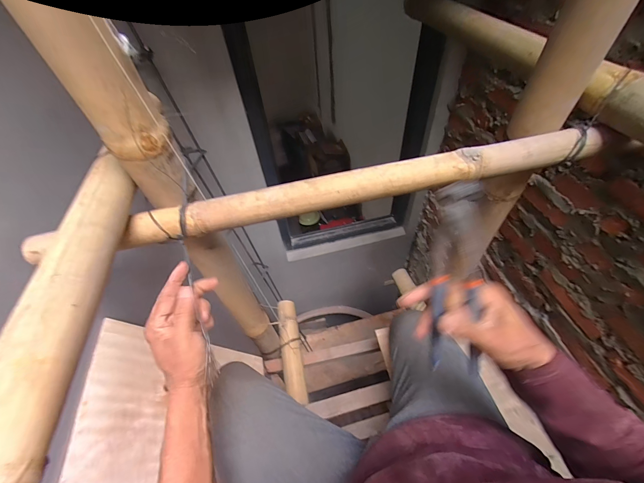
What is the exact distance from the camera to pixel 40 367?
7.70 inches

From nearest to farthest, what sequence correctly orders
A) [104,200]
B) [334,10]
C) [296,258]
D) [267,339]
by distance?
1. [104,200]
2. [267,339]
3. [296,258]
4. [334,10]

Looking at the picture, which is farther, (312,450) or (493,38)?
(493,38)

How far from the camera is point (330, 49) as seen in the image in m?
2.222

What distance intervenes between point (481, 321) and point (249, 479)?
38.3 cm

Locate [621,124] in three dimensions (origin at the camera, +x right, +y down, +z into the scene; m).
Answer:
(0.403, -0.158, 0.378)

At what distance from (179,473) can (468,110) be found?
1.061m

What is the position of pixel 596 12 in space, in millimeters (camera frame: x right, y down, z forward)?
(311, -259, 318)

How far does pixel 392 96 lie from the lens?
6.450 ft

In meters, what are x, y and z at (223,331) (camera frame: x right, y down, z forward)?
(-0.349, 0.321, 1.002)

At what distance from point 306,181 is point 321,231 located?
110.3 centimetres

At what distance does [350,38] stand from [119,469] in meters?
2.340

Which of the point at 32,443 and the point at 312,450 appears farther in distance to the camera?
the point at 312,450

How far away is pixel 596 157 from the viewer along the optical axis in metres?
0.571

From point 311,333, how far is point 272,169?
3.655 ft

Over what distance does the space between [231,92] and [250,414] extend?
0.789 metres

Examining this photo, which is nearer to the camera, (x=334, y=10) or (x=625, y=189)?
(x=625, y=189)

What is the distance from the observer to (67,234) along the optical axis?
0.903 feet

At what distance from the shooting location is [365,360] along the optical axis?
1.736m

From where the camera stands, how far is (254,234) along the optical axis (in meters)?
1.631

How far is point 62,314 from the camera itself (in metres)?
0.224

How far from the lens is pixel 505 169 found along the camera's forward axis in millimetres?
397

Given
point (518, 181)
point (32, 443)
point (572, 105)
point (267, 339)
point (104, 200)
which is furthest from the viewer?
point (267, 339)
